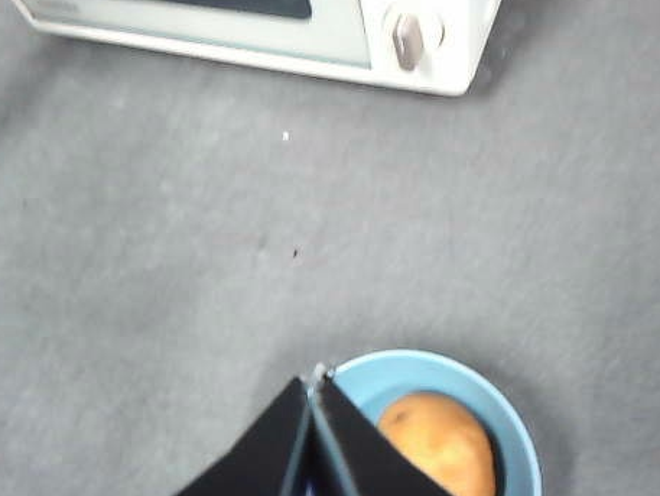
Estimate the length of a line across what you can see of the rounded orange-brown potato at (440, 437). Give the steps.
Physical size ≈ 5.8 cm
Edges: (396, 401), (496, 482)
Apparent size = √((496 - 396)² + (482 - 401)²) = 129 px
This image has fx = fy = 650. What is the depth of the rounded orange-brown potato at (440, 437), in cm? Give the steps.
Distance = focal length × physical size / apparent size = 650 × 5.8 / 129 = 29.2 cm
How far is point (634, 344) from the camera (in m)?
0.356
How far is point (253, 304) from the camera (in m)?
0.414
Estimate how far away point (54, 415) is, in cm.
40.6
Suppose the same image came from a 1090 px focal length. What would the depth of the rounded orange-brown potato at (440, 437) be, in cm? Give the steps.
Distance = focal length × physical size / apparent size = 1090 × 5.8 / 129 = 49.0 cm
